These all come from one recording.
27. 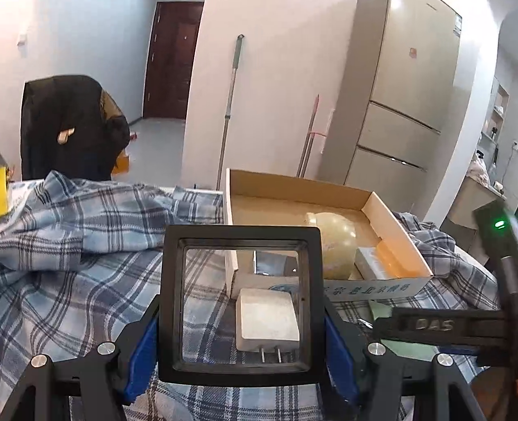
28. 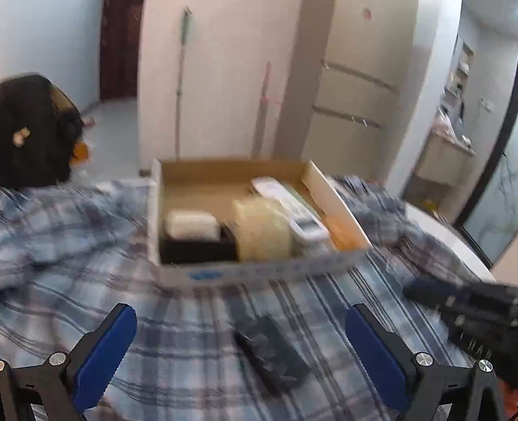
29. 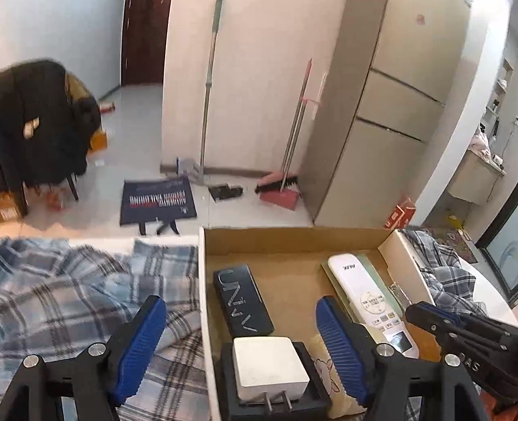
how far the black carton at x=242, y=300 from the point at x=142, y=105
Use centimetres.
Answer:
309 cm.
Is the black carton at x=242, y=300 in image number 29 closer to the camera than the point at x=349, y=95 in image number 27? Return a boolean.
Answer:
True
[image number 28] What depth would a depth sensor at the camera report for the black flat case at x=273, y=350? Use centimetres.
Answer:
17 cm.
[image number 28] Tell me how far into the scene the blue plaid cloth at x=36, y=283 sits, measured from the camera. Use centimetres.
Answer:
17 cm.
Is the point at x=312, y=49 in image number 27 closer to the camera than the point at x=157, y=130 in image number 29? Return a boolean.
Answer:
True
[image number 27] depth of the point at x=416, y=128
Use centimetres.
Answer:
112 cm.
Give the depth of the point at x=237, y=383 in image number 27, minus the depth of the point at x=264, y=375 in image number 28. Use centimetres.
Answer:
-8 cm.
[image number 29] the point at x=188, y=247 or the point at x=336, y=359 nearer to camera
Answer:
The point at x=336, y=359.
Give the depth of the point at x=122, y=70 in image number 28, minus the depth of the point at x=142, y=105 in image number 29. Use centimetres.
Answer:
46 cm.
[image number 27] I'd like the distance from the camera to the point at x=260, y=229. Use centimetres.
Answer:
11 cm.
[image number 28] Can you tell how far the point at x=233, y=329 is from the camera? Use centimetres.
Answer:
20 cm.
